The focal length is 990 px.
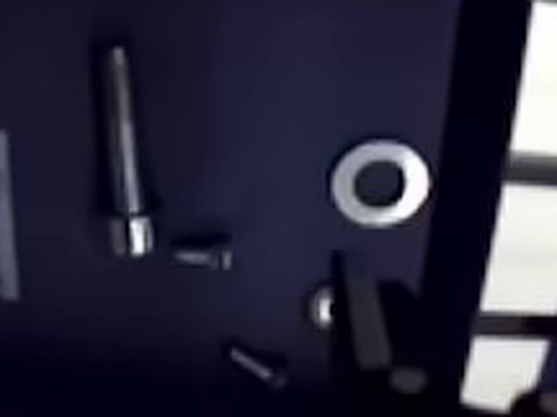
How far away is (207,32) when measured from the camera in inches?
8.83

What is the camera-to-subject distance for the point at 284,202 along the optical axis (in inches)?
9.71

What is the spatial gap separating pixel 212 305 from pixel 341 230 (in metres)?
0.040

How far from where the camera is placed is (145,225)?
0.233 m

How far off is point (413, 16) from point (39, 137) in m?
0.094

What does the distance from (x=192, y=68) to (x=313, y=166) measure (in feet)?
0.126

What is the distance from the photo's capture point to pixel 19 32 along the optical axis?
223 mm

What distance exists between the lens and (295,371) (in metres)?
0.271

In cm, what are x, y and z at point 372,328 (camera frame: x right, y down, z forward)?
(1.3, 1.7, 14.0)

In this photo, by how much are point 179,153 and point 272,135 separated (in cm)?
2.3

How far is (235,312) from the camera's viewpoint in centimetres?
26.3

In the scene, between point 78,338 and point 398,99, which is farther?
point 78,338

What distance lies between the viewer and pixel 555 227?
260 mm

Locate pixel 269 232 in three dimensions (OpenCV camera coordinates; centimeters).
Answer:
(-0.2, 0.6, 25.1)

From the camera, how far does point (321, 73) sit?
9.06 inches

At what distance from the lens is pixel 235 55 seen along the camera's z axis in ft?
0.746

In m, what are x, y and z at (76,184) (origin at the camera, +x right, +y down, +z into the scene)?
(-0.050, -0.006, 0.242)

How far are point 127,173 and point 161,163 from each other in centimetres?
1.3

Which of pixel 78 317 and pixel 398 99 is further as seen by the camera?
pixel 78 317

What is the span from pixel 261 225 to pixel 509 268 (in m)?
0.070
